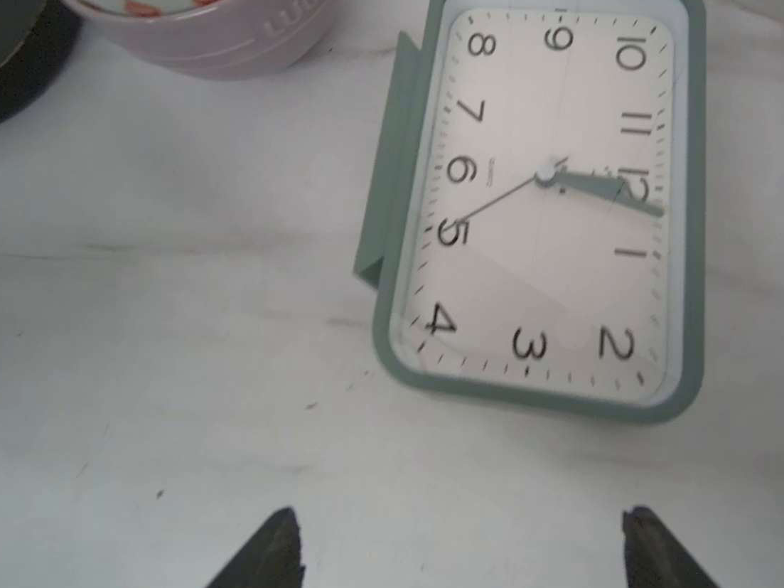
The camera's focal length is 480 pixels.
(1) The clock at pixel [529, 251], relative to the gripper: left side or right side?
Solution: Right
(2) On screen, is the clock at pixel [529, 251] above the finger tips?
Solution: Yes
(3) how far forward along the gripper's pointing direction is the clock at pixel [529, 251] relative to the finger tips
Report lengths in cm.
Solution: About 8.1 cm
